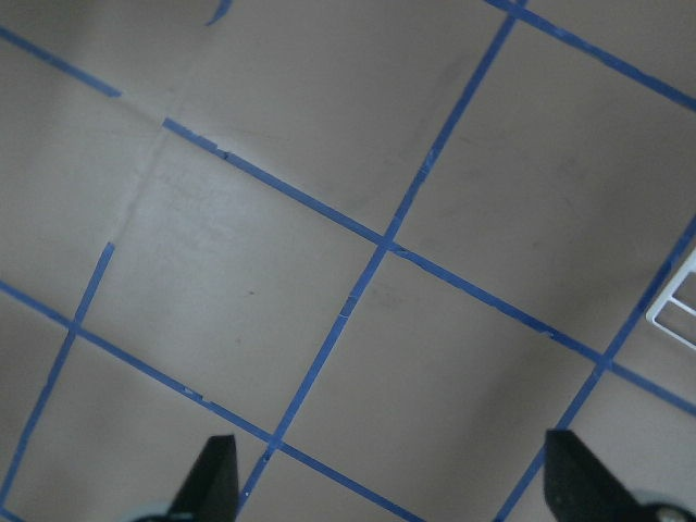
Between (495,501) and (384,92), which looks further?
(495,501)

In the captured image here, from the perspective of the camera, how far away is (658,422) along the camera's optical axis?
482 millimetres

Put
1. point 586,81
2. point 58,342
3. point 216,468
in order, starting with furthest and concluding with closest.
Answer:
1. point 58,342
2. point 586,81
3. point 216,468

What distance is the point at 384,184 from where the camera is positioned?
483 mm

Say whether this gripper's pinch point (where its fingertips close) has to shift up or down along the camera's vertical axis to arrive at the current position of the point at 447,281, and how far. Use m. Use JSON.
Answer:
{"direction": "up", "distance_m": 0.040}

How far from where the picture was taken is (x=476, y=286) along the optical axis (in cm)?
48.6

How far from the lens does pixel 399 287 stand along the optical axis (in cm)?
49.5

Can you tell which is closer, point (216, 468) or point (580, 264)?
point (216, 468)

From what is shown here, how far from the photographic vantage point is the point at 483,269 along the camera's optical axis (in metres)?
0.483

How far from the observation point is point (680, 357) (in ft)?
1.547

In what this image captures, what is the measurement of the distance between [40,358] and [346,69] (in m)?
0.449

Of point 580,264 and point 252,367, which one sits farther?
point 252,367

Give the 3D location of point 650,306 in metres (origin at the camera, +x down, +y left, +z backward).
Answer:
(0.041, -0.280, -0.468)

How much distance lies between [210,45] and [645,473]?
593mm

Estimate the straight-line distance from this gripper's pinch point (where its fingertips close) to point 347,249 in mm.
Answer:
344

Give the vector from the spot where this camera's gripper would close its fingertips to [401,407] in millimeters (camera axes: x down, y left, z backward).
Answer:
(89, -41, -352)

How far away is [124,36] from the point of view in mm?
494

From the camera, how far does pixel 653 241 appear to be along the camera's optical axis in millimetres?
461

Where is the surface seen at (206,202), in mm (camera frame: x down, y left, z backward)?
(-60, 144, -508)

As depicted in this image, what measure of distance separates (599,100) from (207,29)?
1.214 ft

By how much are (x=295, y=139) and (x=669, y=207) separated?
0.350 meters

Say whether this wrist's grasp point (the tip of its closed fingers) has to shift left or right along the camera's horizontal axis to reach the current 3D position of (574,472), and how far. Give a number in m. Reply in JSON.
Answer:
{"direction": "right", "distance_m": 0.044}

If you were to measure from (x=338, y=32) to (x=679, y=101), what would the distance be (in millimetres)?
310

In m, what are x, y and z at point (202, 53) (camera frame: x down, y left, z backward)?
(-0.202, 0.142, -0.487)

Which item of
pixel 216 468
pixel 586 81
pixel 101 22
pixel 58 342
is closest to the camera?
pixel 216 468

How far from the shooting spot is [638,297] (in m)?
0.469

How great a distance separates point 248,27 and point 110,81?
0.150 m
